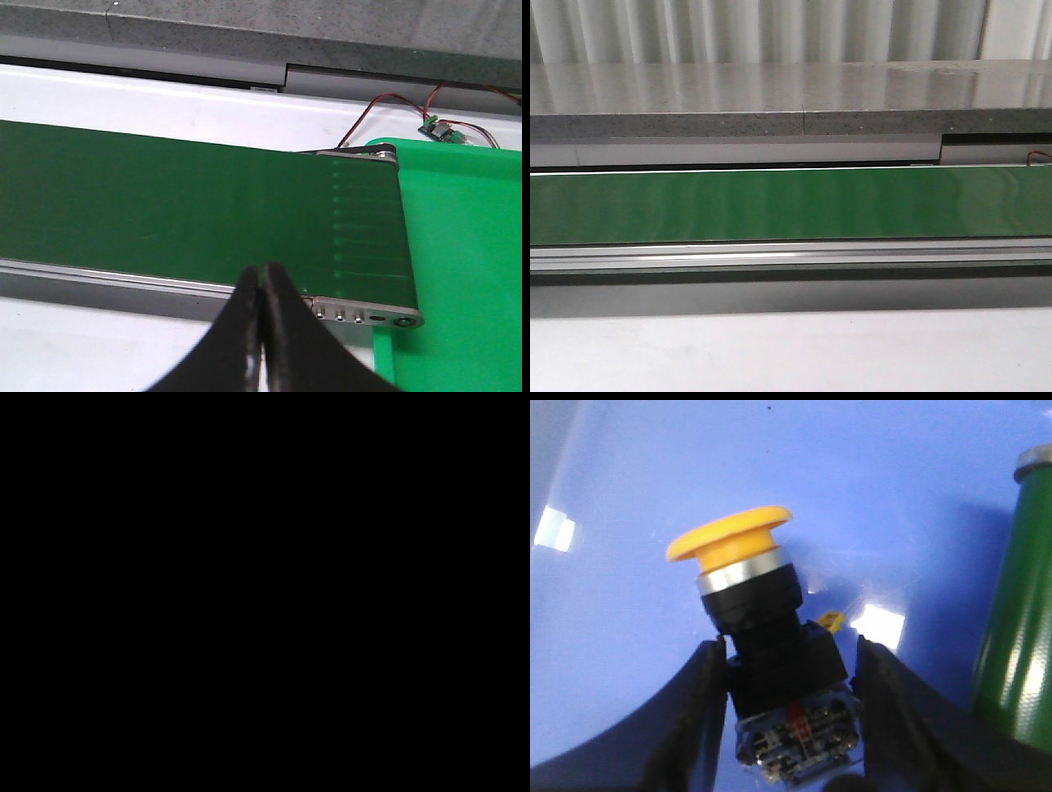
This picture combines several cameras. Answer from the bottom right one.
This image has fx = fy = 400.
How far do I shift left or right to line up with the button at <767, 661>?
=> left: 0.6 cm
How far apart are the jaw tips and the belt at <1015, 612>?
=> approximately 6.5 cm
